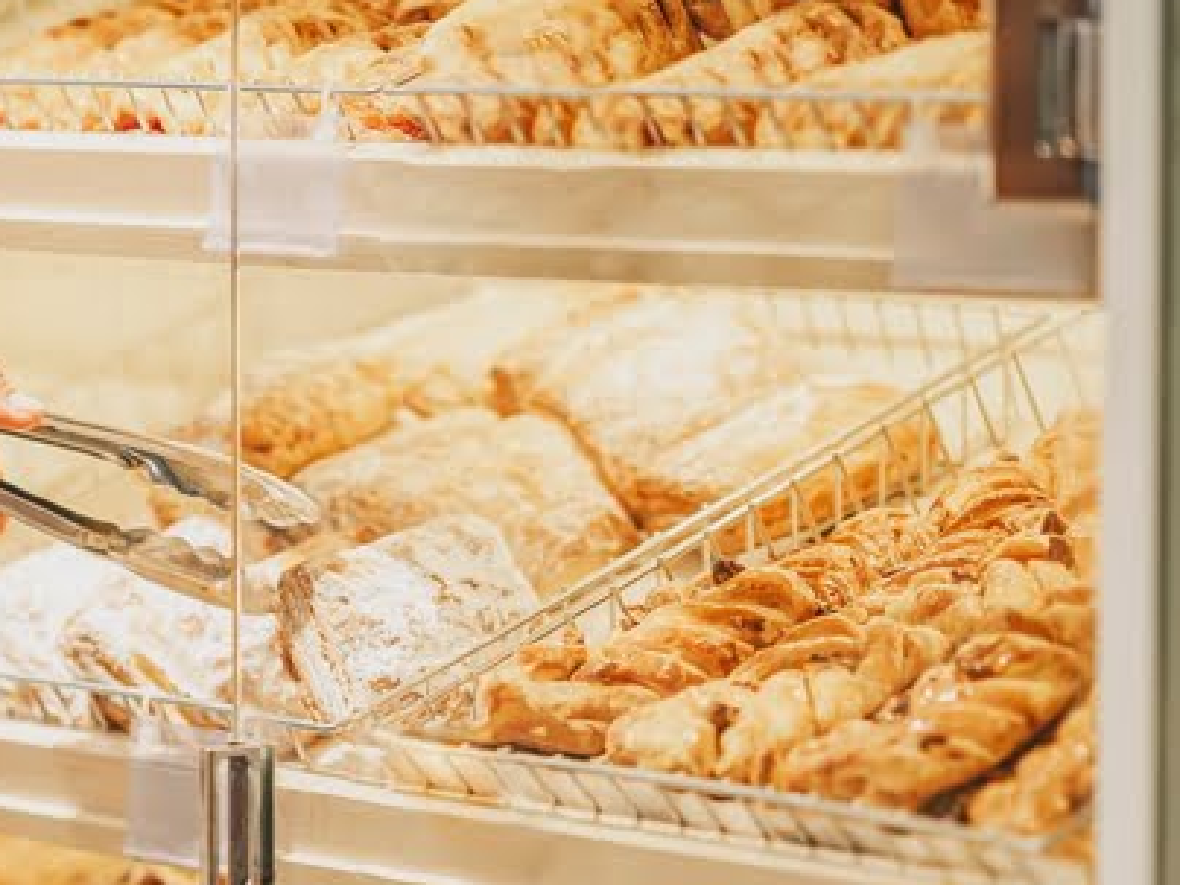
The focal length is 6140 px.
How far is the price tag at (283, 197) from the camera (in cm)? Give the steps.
Endpoints: (210, 186), (345, 186)
Physical size ≈ 5.0 cm
Apparent size = 345 - 210 = 135 px
Depth = focal length * physical size / apparent size = 6140 * 5.0 / 135 = 227.4 cm
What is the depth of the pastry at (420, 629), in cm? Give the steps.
Endpoints: (285, 664), (510, 546)
Physical size ≈ 9.5 cm
Apparent size = sqrt((510 - 285)^2 + (664 - 546)^2) = 254 px
Depth = focal length * physical size / apparent size = 6140 * 9.5 / 254 = 229.6 cm
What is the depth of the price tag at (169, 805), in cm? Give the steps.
Endpoints: (165, 723), (162, 867)
Physical size ≈ 5.6 cm
Apparent size = sqrt((165 - 162)^2 + (867 - 723)^2) = 144 px
Depth = focal length * physical size / apparent size = 6140 * 5.6 / 144 = 238.8 cm
